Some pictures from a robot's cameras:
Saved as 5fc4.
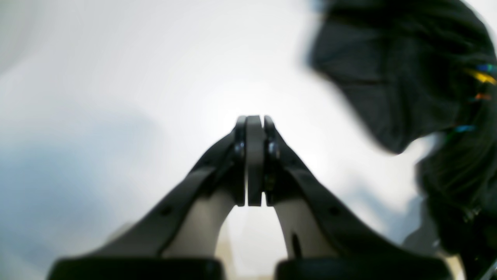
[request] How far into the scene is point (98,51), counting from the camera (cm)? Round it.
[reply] approximately 19 centimeters
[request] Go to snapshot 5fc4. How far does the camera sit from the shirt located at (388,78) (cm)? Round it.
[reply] approximately 24 centimeters
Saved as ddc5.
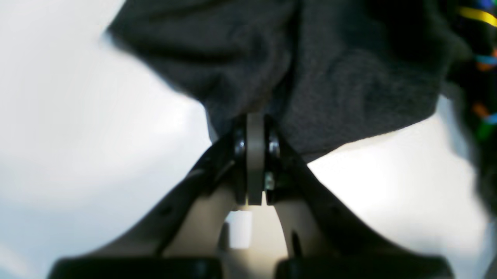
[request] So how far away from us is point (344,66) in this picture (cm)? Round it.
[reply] approximately 16 centimeters
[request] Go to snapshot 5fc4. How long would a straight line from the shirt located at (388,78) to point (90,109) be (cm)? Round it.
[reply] approximately 31 centimeters
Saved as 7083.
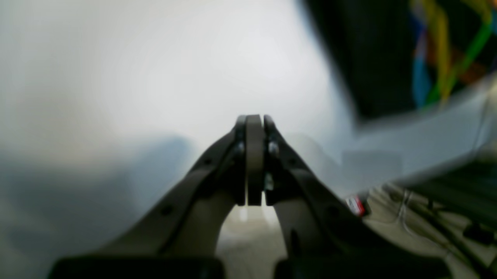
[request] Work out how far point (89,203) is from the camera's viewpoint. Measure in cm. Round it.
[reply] approximately 18 centimeters
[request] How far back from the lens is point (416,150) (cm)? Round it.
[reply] approximately 17 centimeters
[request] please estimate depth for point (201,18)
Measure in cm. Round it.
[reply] approximately 16 centimeters
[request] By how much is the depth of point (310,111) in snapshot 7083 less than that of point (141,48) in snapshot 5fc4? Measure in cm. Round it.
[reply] 3 centimeters
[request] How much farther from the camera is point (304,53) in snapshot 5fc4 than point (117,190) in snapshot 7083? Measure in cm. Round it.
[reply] 6 centimeters
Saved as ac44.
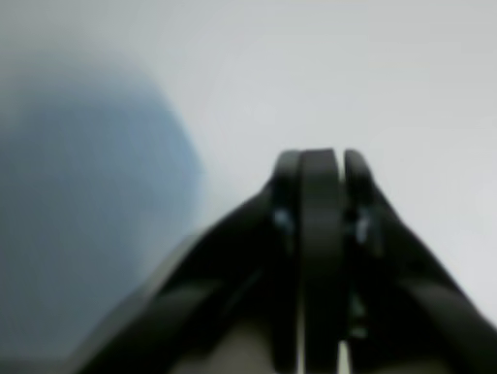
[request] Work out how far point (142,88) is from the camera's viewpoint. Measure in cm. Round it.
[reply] approximately 18 centimeters
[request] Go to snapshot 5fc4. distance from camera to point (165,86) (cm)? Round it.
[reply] approximately 20 centimeters
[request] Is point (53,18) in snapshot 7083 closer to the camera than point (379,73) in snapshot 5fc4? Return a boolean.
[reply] true
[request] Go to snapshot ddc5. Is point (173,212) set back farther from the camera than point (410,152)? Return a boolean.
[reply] false
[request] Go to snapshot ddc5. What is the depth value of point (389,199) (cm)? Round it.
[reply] approximately 17 centimeters
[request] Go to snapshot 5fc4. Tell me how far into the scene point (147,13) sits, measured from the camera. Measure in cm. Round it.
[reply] approximately 20 centimeters
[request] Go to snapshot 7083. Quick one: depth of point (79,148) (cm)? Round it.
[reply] approximately 17 centimeters
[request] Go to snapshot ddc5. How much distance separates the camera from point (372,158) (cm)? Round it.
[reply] approximately 17 centimeters
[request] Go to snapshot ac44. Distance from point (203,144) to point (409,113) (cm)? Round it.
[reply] approximately 7 centimeters
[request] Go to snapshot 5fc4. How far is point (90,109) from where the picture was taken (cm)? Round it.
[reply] approximately 19 centimeters
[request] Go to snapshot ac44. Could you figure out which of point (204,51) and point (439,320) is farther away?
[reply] point (204,51)
